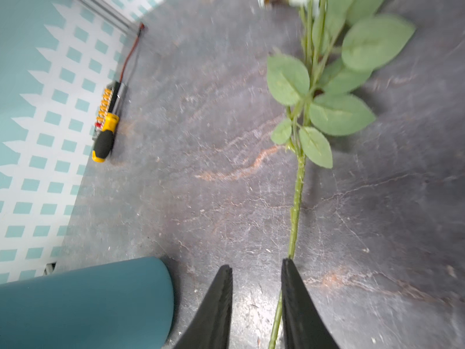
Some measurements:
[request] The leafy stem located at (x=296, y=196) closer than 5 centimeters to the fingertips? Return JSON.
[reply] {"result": false}
